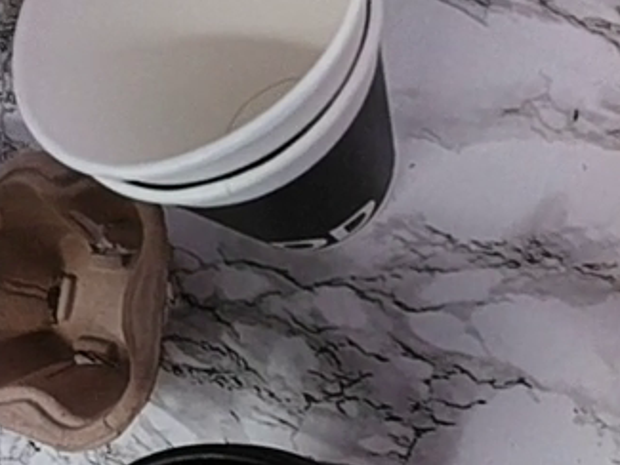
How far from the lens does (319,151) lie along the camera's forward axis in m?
0.15

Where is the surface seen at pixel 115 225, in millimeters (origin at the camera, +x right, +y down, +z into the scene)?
(-75, -3, 247)

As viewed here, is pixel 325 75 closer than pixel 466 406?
Yes

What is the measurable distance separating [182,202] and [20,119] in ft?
0.67

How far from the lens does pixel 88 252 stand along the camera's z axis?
0.884 ft

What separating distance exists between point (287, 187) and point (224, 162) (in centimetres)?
3.1

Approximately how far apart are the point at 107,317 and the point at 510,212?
6.41 inches

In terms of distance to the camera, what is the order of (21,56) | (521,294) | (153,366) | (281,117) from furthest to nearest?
(521,294), (153,366), (21,56), (281,117)

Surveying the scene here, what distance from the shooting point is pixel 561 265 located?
0.731 feet

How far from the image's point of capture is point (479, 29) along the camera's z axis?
25.4cm

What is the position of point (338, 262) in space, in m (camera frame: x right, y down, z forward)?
(0.011, 0.011, 0.243)

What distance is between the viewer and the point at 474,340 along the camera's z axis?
224 millimetres

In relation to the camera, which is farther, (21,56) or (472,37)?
(472,37)

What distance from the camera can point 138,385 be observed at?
0.661ft

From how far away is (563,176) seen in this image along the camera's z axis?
9.08 inches

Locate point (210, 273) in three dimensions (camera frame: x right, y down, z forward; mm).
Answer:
(-39, 16, 255)

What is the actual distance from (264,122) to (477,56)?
0.519ft

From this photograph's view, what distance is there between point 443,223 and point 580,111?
7.0 centimetres

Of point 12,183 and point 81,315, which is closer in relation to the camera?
point 12,183

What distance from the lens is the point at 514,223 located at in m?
0.23

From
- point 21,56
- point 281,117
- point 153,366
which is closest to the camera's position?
point 281,117

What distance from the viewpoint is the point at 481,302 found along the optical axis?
22.7 cm
